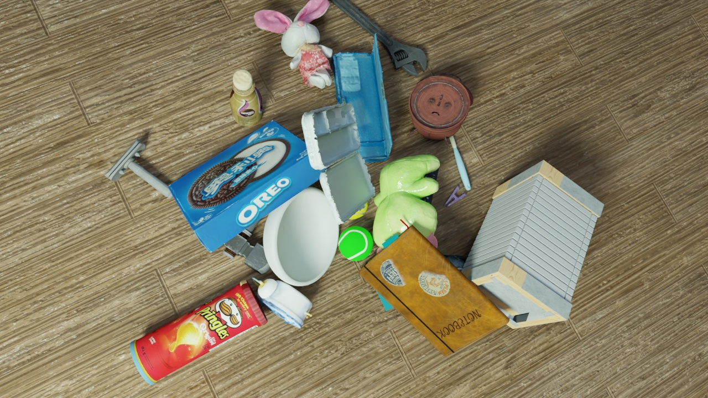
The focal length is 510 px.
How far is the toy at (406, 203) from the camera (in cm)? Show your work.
Edges: (436, 157), (433, 245)
True span ~ 16.4 cm
Span in the image = sqrt((436 - 433)**2 + (245 - 157)**2) = 88 px
Depth = focal length * true span / span in the image = 510 * 16.4 / 88 = 95.0 cm
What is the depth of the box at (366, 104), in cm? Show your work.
Edges: (354, 52), (371, 163)
True span ~ 21.9 cm
Span in the image = sqrt((371 - 354)**2 + (163 - 52)**2) = 112 px
Depth = focal length * true span / span in the image = 510 * 21.9 / 112 = 99.7 cm
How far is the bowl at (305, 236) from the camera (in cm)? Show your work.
Edges: (304, 189), (304, 286)
True span ~ 17.5 cm
Span in the image = 286 - 189 = 97 px
Depth = focal length * true span / span in the image = 510 * 17.5 / 97 = 92.0 cm
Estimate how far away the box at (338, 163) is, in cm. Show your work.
Edges: (318, 108), (347, 220)
True span ~ 19.8 cm
Span in the image = sqrt((347 - 318)**2 + (220 - 108)**2) = 116 px
Depth = focal length * true span / span in the image = 510 * 19.8 / 116 = 87.1 cm
